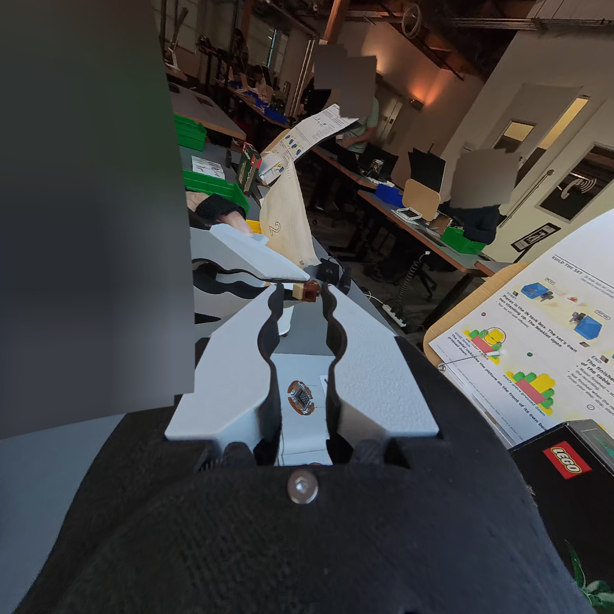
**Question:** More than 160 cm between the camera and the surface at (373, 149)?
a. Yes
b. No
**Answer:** a. Yes

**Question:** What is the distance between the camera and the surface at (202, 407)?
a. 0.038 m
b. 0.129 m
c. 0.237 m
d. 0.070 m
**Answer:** d. 0.070 m

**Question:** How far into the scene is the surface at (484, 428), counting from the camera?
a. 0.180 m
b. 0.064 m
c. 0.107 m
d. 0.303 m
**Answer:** b. 0.064 m

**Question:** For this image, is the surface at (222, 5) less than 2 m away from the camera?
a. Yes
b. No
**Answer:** b. No

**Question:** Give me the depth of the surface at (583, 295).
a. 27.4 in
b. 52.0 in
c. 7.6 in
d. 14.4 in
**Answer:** d. 14.4 in

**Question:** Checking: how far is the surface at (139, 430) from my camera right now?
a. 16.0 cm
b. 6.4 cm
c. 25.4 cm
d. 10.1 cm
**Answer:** b. 6.4 cm

